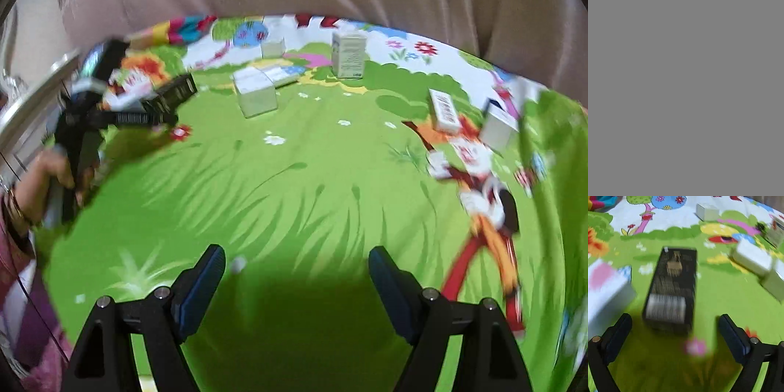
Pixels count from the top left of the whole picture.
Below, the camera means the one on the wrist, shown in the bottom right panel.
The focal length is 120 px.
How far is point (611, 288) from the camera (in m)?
0.103
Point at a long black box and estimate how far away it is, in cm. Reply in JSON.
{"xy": [671, 287], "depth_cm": 9.5}
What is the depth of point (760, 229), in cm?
23.5
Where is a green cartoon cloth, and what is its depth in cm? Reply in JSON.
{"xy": [725, 302], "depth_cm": 12.7}
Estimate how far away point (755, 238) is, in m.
0.212
